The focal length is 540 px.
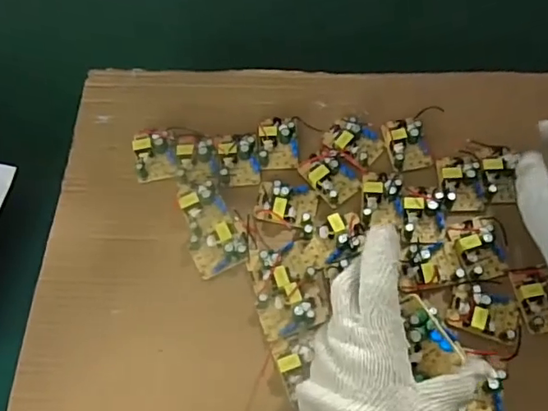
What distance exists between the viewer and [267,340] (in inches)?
16.31

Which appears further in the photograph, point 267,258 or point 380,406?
point 267,258

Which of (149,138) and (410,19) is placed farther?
(410,19)

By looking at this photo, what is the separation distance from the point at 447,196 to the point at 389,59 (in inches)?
21.03

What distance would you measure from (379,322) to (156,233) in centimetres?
21.5

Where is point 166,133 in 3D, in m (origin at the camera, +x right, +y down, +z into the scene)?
(-0.096, -0.064, 0.485)

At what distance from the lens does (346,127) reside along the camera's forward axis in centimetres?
47.9

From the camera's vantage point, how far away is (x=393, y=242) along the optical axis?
1.063 ft

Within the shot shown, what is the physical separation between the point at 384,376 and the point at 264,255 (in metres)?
0.151

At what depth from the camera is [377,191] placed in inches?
17.62

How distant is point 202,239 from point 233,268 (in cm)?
3.6

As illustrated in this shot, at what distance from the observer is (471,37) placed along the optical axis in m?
0.840

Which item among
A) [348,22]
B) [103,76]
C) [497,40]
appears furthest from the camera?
[348,22]

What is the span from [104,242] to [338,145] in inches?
8.41

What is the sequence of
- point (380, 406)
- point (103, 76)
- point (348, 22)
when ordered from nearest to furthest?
point (380, 406) → point (103, 76) → point (348, 22)

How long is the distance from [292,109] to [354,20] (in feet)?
1.576

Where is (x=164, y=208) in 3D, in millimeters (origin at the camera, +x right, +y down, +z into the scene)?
(-93, 2, 459)

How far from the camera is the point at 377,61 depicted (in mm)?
925

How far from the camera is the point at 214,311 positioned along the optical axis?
0.430 m

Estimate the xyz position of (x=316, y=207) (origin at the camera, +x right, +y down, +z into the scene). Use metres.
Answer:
(0.037, 0.002, 0.462)

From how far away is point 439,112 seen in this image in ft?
1.571

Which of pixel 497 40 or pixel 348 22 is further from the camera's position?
pixel 348 22

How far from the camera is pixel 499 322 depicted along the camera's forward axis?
0.409 metres
